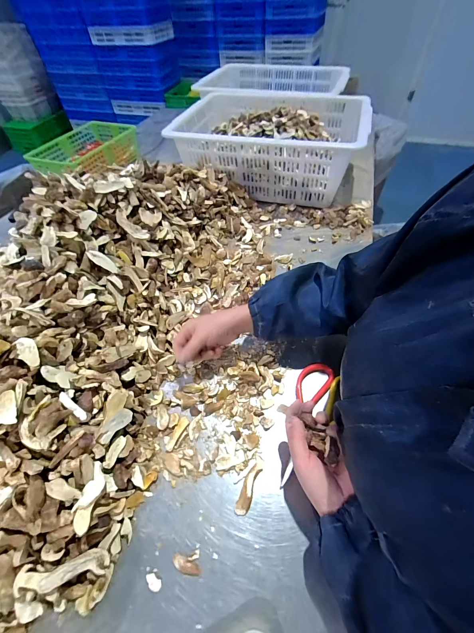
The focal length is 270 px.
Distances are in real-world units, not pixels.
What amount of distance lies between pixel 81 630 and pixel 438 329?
0.48 metres

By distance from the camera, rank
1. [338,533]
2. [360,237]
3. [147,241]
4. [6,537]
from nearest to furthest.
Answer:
[338,533] → [6,537] → [147,241] → [360,237]

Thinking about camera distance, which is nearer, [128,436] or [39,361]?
[39,361]

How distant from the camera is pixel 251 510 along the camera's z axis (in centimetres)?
36.5

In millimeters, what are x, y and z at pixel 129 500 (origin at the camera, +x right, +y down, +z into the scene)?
(-145, 249, 369)

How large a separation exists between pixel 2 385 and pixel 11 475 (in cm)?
10.8

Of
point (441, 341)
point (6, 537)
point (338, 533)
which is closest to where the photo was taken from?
point (441, 341)

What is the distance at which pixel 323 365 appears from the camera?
1.574 ft

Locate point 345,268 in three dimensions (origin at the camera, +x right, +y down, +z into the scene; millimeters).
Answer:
(167, -74, 420)

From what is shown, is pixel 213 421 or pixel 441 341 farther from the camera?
pixel 213 421

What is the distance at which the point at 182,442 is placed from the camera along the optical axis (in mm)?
419

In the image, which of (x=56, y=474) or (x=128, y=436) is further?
(x=128, y=436)

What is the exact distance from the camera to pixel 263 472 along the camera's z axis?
38.9 centimetres

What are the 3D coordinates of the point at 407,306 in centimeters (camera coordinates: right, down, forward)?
(15.4, -0.9, 24.6)

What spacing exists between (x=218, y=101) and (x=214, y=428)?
3.484ft

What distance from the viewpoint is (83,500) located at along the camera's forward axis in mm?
331

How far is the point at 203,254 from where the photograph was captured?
0.65m

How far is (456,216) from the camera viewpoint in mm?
208

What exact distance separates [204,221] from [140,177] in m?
0.18

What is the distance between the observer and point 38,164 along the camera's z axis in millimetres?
887

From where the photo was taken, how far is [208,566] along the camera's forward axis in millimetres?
331

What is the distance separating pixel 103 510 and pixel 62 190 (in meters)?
0.54

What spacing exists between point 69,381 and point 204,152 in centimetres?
68.1
